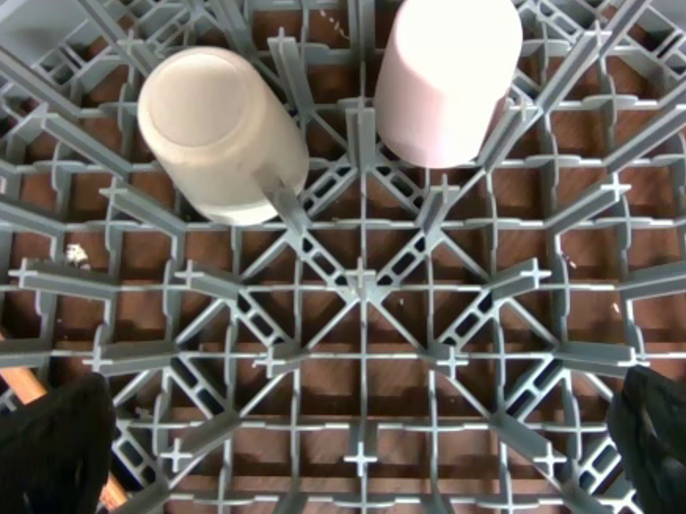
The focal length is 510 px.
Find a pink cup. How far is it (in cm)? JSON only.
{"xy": [451, 55], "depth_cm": 22.5}
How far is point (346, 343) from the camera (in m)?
0.298
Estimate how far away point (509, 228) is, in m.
0.307
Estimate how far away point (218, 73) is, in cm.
22.2
